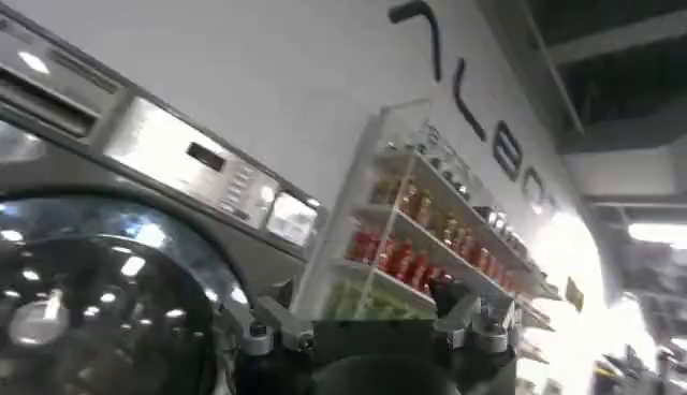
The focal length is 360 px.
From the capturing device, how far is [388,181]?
6.725ft

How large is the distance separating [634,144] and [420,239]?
3.556 meters

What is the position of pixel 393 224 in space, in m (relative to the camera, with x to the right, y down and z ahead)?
(0.257, 0.114, 2.003)

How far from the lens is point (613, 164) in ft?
14.264

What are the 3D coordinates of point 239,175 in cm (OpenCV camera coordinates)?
(-20.6, -5.5, 67.9)

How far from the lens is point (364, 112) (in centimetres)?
210.9

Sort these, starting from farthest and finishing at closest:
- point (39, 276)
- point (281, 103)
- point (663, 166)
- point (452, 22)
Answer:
point (663, 166), point (452, 22), point (281, 103), point (39, 276)

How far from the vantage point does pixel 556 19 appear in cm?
370.1

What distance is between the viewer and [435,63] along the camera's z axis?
101.59 inches

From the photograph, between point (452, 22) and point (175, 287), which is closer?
point (175, 287)

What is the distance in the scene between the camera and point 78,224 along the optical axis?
1.689 ft

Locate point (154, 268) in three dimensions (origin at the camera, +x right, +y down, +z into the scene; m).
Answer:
(-0.323, 0.107, 0.590)

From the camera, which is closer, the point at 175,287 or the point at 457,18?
the point at 175,287

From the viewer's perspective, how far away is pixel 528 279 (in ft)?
10.971

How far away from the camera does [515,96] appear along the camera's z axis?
3.556 m

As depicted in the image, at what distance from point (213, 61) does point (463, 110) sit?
2.046 meters

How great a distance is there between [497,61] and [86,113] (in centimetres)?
346.6

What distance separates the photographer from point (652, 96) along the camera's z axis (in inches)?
165.14

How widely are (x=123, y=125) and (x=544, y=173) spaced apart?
4540 mm

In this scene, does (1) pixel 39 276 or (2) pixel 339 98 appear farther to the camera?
(2) pixel 339 98

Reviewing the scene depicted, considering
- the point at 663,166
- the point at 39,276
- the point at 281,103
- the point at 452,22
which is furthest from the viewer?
the point at 663,166

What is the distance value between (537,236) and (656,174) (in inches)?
66.23

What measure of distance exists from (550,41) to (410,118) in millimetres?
2452
